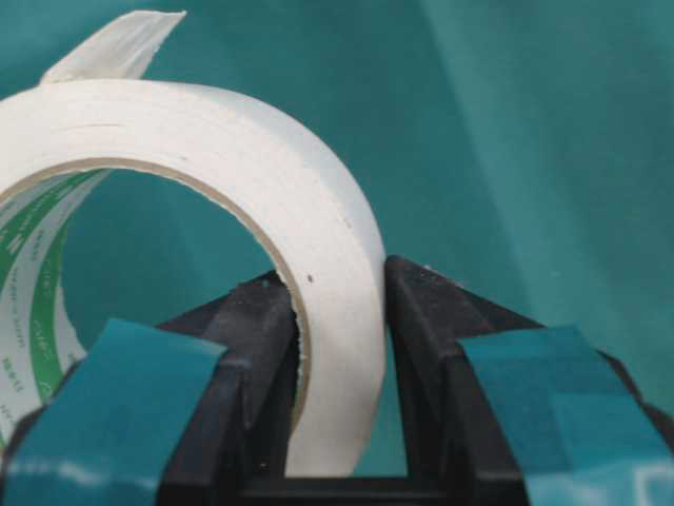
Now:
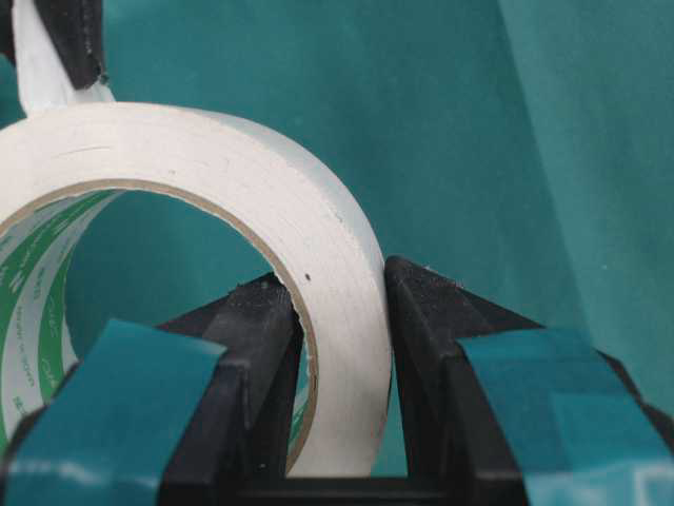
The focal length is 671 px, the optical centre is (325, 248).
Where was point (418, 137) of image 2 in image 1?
[352, 134]
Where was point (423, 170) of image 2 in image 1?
[360, 167]
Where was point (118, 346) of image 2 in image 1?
on the gripper
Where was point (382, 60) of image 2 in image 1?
[312, 58]
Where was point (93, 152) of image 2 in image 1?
moved
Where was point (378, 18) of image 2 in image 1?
[305, 15]
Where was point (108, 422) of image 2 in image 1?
on the gripper
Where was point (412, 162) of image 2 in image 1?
[348, 160]
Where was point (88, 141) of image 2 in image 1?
moved
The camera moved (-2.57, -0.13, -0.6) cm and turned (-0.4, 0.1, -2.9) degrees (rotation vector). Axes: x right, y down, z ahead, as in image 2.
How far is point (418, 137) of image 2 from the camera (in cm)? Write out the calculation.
Match in image 1: (352, 134)
Lens distortion: small
With the camera's turn undone = (352, 134) rotated by (0.4, -0.1, 2.9) degrees = (357, 131)
Parallax in x = 357 - 418 = -61 px
Pixels from centre = 357 - 325 = 32 px
Depth = (focal length * move right - pixels from centre * move ahead) / parallax = (671 * (-2.57) - 32 * (-0.6)) / (-61) = (-1724.47 - (-19.2)) / (-61) = -1705.27 / (-61) = 28.0 cm
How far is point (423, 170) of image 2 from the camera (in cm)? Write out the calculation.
Match in image 1: (360, 167)
Lens distortion: small
With the camera's turn undone = (360, 167) rotated by (0.4, -0.1, 2.9) degrees = (363, 164)
Parallax in x = 363 - 423 = -60 px
Pixels from centre = 363 - 325 = 38 px
Depth = (focal length * move right - pixels from centre * move ahead) / parallax = (671 * (-2.57) - 38 * (-0.6)) / (-60) = (-1724.47 - (-22.8)) / (-60) = -1701.67 / (-60) = 28.4 cm
